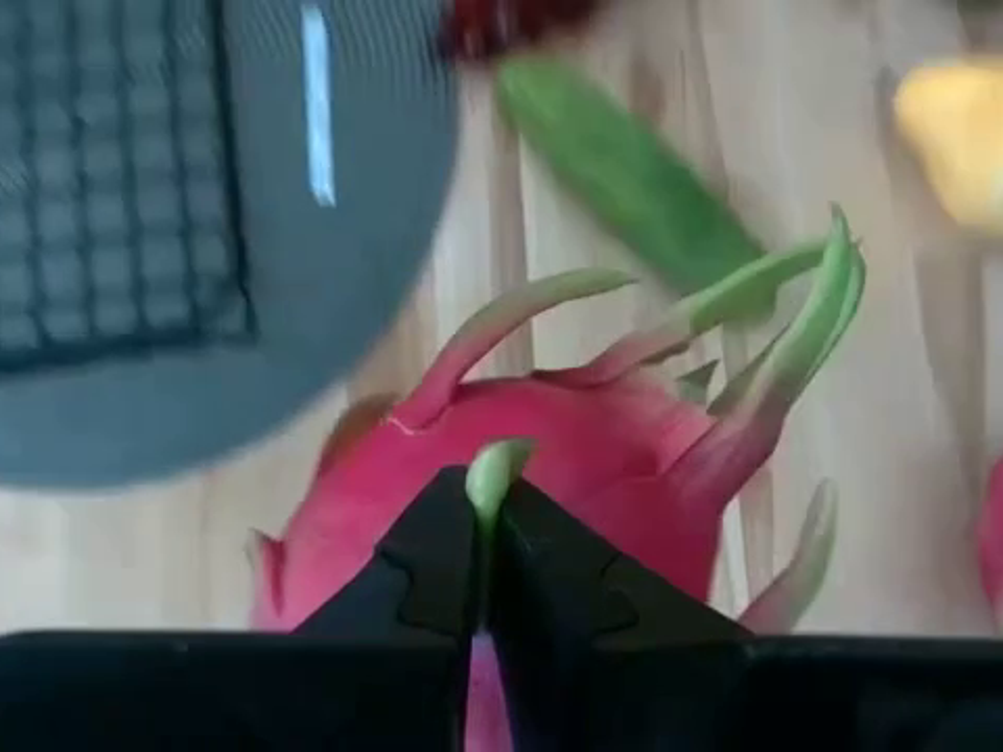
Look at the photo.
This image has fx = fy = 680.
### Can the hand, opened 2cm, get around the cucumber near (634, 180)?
No.

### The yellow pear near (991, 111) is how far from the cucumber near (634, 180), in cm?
14.2cm.

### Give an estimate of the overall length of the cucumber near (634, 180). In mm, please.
140mm.

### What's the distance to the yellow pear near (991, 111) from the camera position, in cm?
26.9cm.

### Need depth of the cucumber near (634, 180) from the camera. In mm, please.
287mm.

